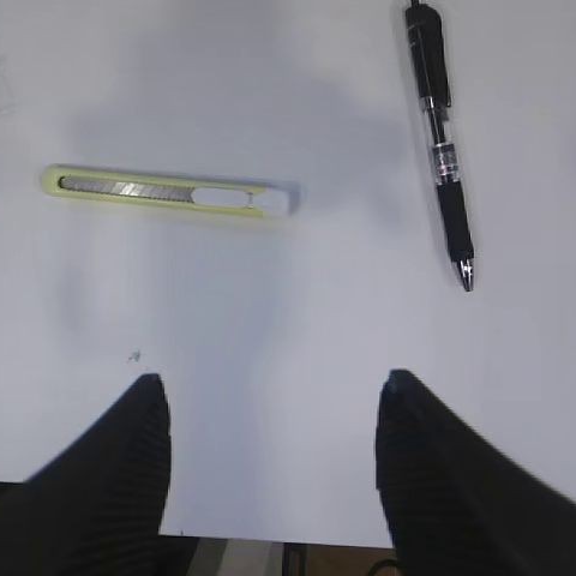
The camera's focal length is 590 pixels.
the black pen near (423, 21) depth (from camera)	27.7 centimetres
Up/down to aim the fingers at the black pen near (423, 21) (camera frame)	up
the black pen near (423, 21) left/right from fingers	right: 7.6 centimetres
